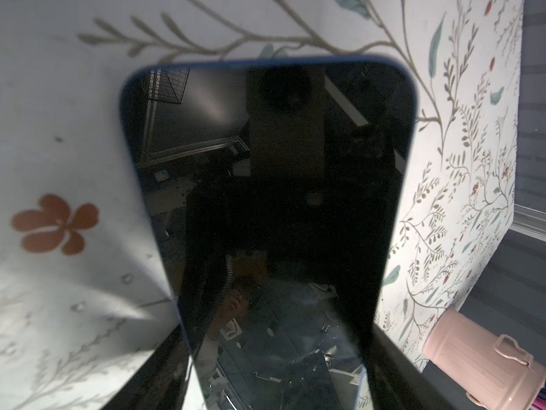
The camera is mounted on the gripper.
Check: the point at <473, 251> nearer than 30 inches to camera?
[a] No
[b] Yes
[b] Yes
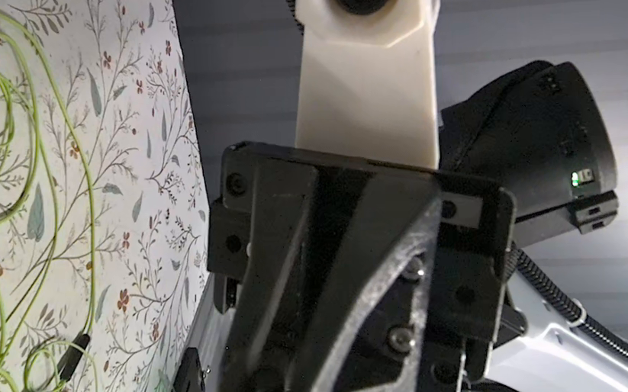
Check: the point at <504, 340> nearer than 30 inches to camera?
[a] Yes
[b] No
[a] Yes
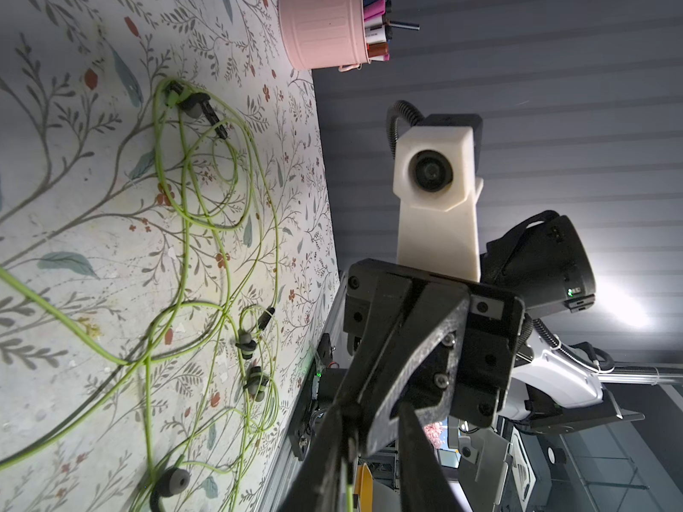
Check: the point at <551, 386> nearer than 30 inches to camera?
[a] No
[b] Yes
[b] Yes
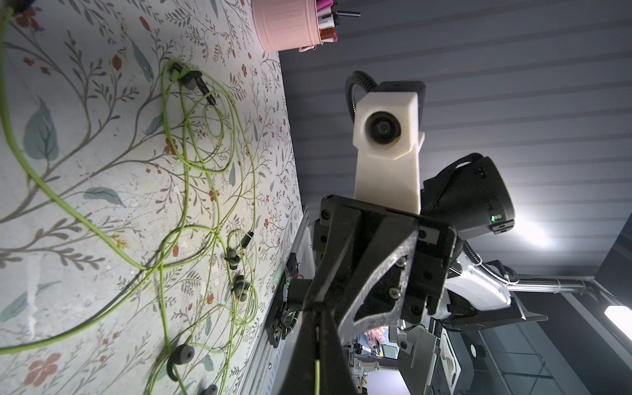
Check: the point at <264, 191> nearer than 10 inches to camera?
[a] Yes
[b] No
[b] No
